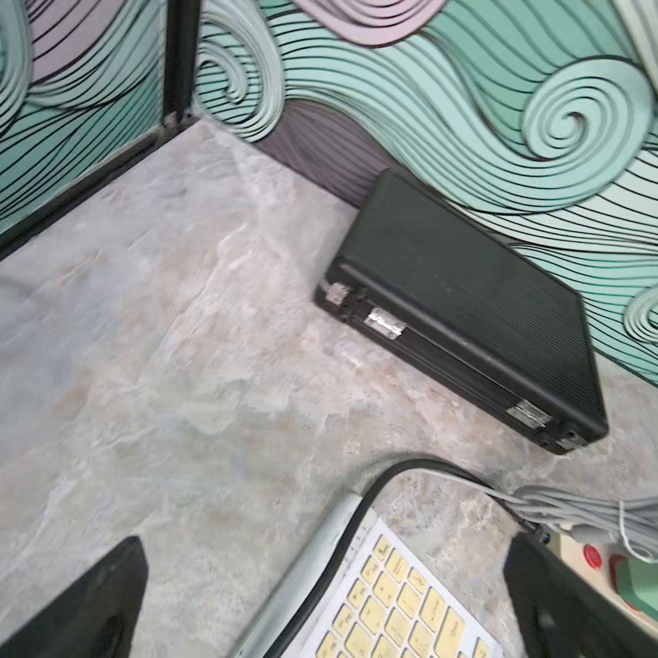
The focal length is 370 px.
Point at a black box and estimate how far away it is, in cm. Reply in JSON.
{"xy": [438, 291], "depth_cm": 35.2}
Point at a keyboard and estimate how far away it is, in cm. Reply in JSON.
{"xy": [386, 611], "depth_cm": 24.5}
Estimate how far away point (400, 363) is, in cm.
37.2
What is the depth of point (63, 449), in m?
0.226
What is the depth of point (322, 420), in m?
0.304
